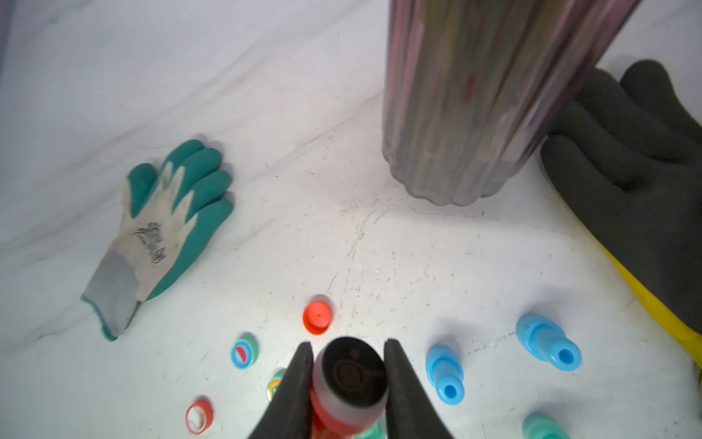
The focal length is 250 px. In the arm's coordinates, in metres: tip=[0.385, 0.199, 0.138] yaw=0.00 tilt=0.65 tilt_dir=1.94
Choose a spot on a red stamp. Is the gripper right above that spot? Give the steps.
Red stamp: at (349, 395)
Where the gripper would land: (348, 354)
Offset right in the image ≈ 0.007 m
Offset up in the image ≈ -0.002 m
Image right, in the arm's axes = (cos(yaw), sin(yaw)) = (cos(0.00), sin(0.00)) = (1.000, 0.000)
Image up, in the arm's axes = (-sin(yaw), cos(yaw)) = (0.000, 1.000)
Move = offset right × image right + offset up × image up = 0.007 × (1.000, 0.000) + (-0.002) × (0.000, 1.000) = (0.007, -0.002) m
Target = tip + move = (0.385, 0.199) + (0.007, -0.002) = (0.392, 0.197) m
Distance to move = √(0.007² + (-0.002)²) = 0.007 m
Lined up (within 0.02 m)? 0.007 < 0.02, so yes
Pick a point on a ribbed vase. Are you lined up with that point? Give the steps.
Ribbed vase: at (474, 113)
Where the gripper would land: (348, 354)
Offset right in the image ≈ 0.049 m
Offset up in the image ≈ 0.084 m
Image right, in the arm's axes = (cos(yaw), sin(yaw)) = (cos(0.00), sin(0.00)) = (1.000, 0.000)
Image up, in the arm's axes = (-sin(yaw), cos(yaw)) = (0.000, 1.000)
Move = offset right × image right + offset up × image up = 0.049 × (1.000, 0.000) + 0.084 × (0.000, 1.000) = (0.049, 0.084) m
Target = tip + move = (0.385, 0.199) + (0.049, 0.084) = (0.434, 0.283) m
Distance to move = √(0.049² + 0.084²) = 0.097 m
Lined up (within 0.02 m)? 0.097 ≥ 0.02, so no
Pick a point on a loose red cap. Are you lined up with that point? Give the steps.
Loose red cap: at (317, 318)
Where the gripper would land: (348, 354)
Offset right in the image ≈ -0.062 m
Offset up in the image ≈ -0.019 m (as if seen from straight overhead; perspective puts the point's pixel above the landing spot)
Image right, in the arm's axes = (cos(yaw), sin(yaw)) = (cos(0.00), sin(0.00)) = (1.000, 0.000)
Image up, in the arm's axes = (-sin(yaw), cos(yaw)) = (0.000, 1.000)
Move = offset right × image right + offset up × image up = -0.062 × (1.000, 0.000) + (-0.019) × (0.000, 1.000) = (-0.062, -0.019) m
Target = tip + move = (0.385, 0.199) + (-0.062, -0.019) = (0.323, 0.180) m
Distance to move = √((-0.062)² + (-0.019)²) = 0.065 m
Lined up (within 0.02 m)? 0.065 ≥ 0.02, so no
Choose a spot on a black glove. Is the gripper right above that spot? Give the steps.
Black glove: at (627, 171)
Where the gripper would land: (348, 354)
Offset right in the image ≈ 0.161 m
Offset up in the image ≈ 0.086 m
Image right, in the arm's axes = (cos(yaw), sin(yaw)) = (cos(0.00), sin(0.00)) = (1.000, 0.000)
Image up, in the arm's axes = (-sin(yaw), cos(yaw)) = (0.000, 1.000)
Move = offset right × image right + offset up × image up = 0.161 × (1.000, 0.000) + 0.086 × (0.000, 1.000) = (0.161, 0.086) m
Target = tip + move = (0.385, 0.199) + (0.161, 0.086) = (0.546, 0.285) m
Distance to move = √(0.161² + 0.086²) = 0.183 m
Lined up (within 0.02 m)? 0.183 ≥ 0.02, so no
